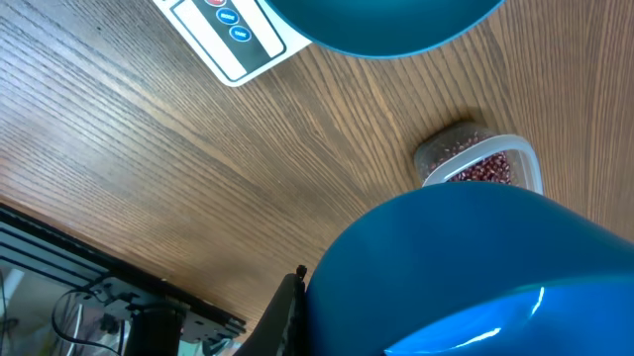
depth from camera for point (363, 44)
18.5 cm
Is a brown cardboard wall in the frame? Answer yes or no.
No
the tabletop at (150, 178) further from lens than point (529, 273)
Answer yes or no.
Yes
